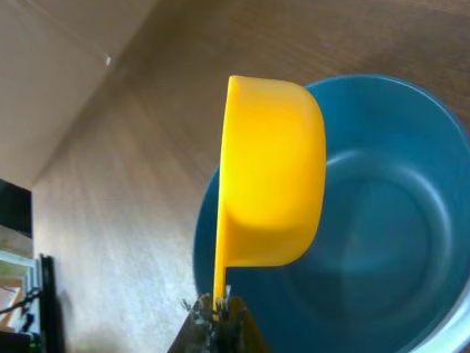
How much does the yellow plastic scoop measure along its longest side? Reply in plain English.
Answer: 6.1 centimeters, roughly.
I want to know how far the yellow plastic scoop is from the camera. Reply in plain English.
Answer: 10.7 centimeters, roughly.
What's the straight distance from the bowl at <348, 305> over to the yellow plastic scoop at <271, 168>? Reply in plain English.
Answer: Approximately 15.3 centimeters.
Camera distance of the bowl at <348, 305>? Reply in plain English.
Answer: Looks like 22.1 centimeters.
